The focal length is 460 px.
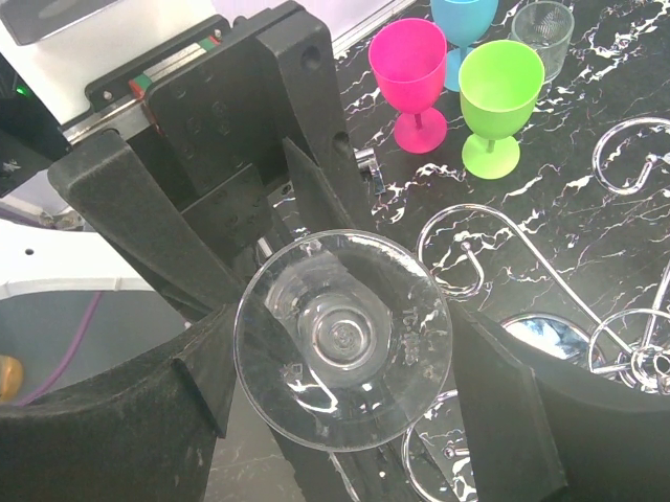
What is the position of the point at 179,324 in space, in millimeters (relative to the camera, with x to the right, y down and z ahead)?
(-219, 105, 649)

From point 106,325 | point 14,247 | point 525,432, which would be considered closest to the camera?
point 525,432

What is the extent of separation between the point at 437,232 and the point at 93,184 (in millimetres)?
508

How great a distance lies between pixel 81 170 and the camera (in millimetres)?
120

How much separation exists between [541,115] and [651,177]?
156mm

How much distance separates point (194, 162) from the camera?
0.157 m

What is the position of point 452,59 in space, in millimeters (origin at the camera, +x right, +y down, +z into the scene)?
(168, -274, 641)

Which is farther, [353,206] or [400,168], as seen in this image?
[400,168]

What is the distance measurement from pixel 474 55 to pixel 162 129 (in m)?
0.416

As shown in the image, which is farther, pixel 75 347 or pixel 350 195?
pixel 75 347

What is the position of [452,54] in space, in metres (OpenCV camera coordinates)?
(0.168, -0.280, 0.641)

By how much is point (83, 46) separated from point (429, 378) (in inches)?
5.44

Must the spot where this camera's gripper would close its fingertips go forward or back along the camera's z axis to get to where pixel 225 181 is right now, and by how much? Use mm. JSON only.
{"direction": "forward", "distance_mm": 25}

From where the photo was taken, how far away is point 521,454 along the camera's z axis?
87 mm

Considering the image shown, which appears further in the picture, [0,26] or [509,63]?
[509,63]

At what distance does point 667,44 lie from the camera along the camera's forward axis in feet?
1.907

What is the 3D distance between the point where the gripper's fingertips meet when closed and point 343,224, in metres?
0.040

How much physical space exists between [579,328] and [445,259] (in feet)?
0.571

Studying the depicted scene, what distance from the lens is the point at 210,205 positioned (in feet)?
0.576

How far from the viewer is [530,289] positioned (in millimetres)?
539

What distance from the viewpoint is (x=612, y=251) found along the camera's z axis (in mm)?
527

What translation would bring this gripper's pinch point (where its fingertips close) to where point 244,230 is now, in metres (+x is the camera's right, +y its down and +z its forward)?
(-0.044, -0.029, 0.050)

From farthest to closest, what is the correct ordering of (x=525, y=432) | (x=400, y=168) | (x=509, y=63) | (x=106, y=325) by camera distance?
1. (x=106, y=325)
2. (x=400, y=168)
3. (x=509, y=63)
4. (x=525, y=432)

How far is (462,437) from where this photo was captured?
0.513 meters

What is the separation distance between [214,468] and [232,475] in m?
0.027

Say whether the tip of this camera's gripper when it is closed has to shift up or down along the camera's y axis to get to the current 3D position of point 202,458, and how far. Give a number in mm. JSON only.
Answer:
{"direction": "down", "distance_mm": 29}

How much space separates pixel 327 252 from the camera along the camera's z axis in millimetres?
146
